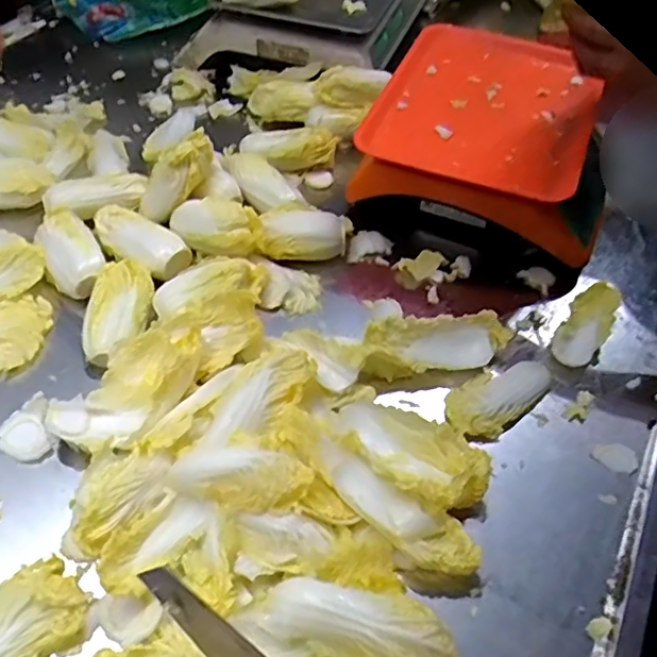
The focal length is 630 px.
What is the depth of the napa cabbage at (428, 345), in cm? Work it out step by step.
Edge pixels: (363, 342), (513, 334)
Physical size ≈ 14.8 cm
Apparent size = √((513 - 363)² + (342 - 334)²) = 150 px
Depth = focal length × physical size / apparent size = 630 × 14.8 / 150 = 62.2 cm
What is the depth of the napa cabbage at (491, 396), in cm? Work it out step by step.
Edge pixels: (457, 430), (537, 361)
Physical size ≈ 10.0 cm
Apparent size = √((537 - 457)² + (430 - 361)²) = 106 px
Depth = focal length × physical size / apparent size = 630 × 10.0 / 106 = 59.4 cm
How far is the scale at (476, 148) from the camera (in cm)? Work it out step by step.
Edge pixels: (353, 136), (605, 191)
Physical size ≈ 30.8 cm
Apparent size = √((605 - 353)² + (191 - 136)²) = 258 px
Depth = focal length × physical size / apparent size = 630 × 30.8 / 258 = 75.2 cm
